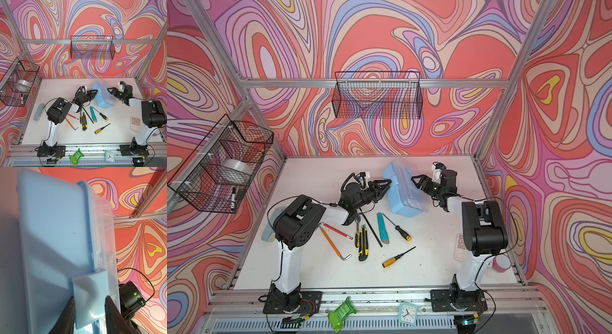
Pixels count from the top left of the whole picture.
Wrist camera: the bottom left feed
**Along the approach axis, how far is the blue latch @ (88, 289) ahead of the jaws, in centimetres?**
0.8 centimetres

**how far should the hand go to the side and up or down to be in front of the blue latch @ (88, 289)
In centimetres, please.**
Left by 0.1 centimetres, up by 0.8 centimetres

